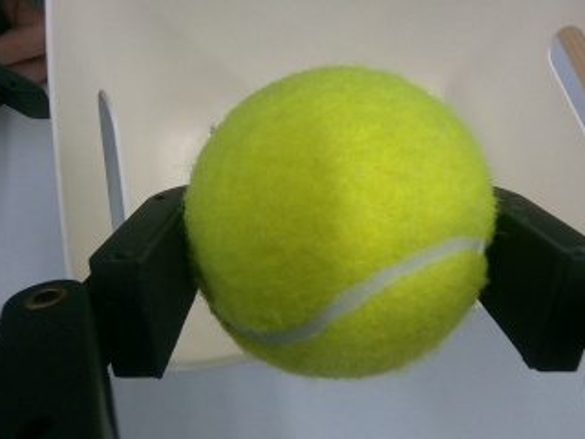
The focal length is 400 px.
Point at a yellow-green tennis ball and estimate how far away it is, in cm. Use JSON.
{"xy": [339, 198], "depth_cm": 6.8}
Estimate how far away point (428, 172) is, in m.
0.071
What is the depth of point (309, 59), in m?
0.275
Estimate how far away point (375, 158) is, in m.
0.069
